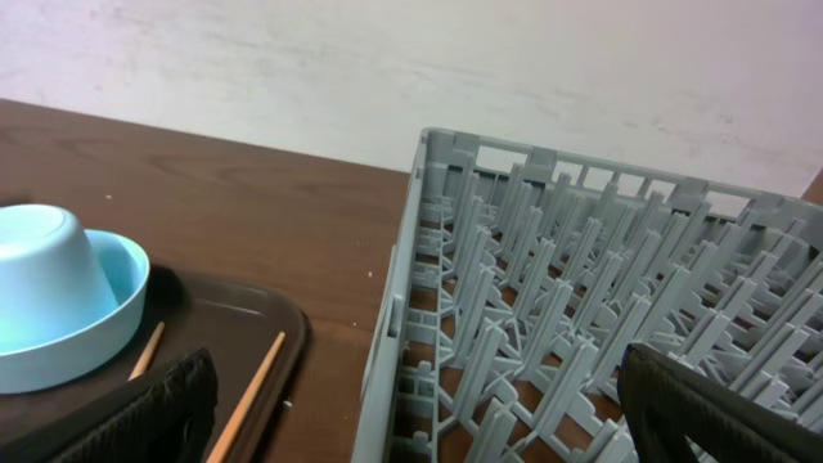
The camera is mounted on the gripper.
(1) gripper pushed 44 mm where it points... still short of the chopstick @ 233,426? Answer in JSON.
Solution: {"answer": true}
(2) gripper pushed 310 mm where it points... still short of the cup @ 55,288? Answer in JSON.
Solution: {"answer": false}
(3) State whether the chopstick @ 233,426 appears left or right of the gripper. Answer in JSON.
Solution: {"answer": "left"}
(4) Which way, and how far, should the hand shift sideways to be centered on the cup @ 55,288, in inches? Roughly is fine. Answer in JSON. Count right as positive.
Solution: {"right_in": -8}
